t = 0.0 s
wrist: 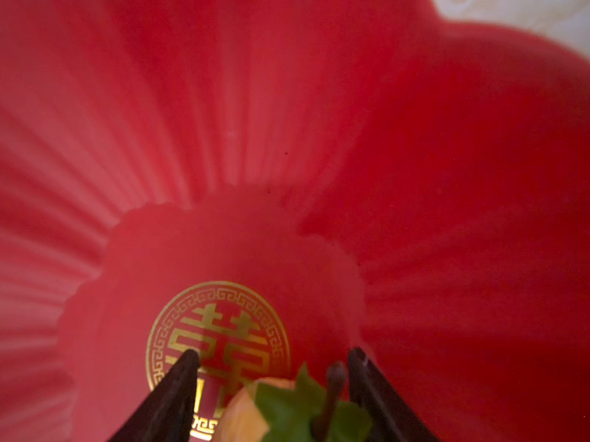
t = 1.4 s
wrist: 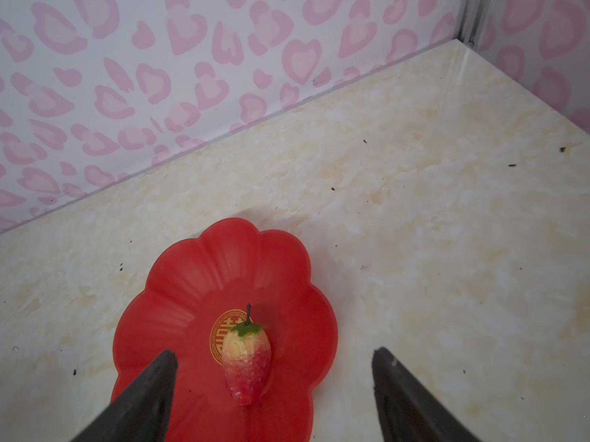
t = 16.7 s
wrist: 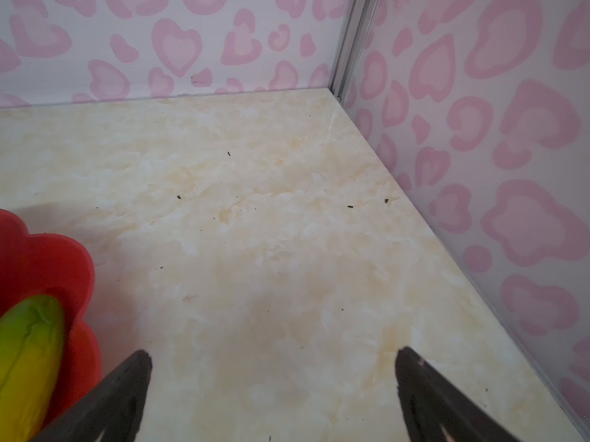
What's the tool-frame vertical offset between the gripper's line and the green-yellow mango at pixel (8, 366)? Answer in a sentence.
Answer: The tool-frame vertical offset from the gripper line to the green-yellow mango at pixel (8, 366) comes out to 49 millimeters down.
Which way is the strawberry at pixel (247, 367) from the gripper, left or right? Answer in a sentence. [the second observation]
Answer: In the photo, the strawberry at pixel (247, 367) is found to the left of the gripper.
